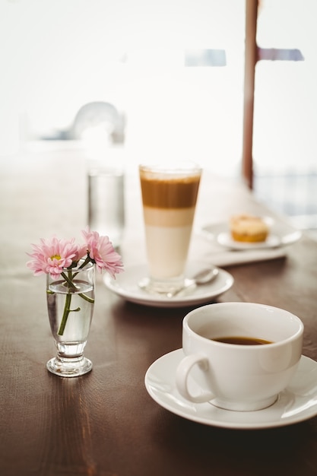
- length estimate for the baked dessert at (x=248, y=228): 5 centimeters
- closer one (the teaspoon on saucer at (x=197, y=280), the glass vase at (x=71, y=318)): the glass vase
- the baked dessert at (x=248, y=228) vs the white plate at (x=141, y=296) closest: the white plate
